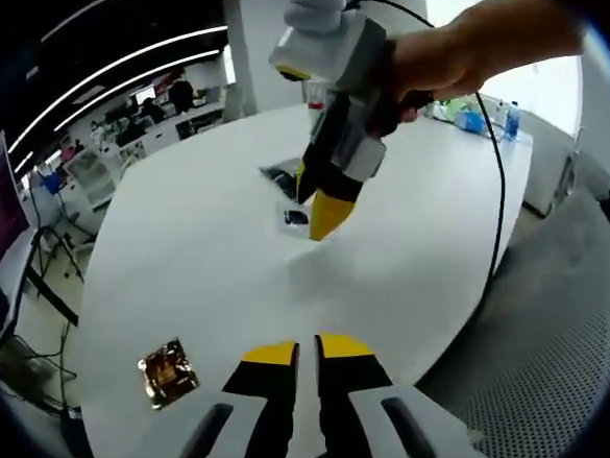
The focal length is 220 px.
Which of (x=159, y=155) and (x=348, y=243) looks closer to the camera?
(x=348, y=243)

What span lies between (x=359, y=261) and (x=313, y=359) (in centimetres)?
12.1

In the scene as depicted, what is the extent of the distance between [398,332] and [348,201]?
0.126 m

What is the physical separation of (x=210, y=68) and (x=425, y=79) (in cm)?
615.9

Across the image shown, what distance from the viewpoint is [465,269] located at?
0.689ft

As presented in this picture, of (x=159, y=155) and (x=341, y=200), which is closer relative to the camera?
(x=341, y=200)

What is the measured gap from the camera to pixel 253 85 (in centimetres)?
224.4

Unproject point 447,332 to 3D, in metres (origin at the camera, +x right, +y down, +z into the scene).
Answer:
(0.136, 0.097, 0.161)

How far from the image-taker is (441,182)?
361 mm

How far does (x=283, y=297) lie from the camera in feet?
0.713

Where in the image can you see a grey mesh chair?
[551,329]

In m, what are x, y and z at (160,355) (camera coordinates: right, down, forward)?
(-0.151, 0.130, 0.166)

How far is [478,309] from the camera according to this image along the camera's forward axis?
0.170 metres

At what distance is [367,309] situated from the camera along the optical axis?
0.644ft

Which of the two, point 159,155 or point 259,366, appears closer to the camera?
point 259,366

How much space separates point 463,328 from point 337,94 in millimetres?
249

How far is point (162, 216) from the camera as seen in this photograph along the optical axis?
1.210 ft

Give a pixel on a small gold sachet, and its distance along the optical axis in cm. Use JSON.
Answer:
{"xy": [168, 370], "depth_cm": 15.3}

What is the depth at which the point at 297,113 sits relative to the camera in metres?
0.930
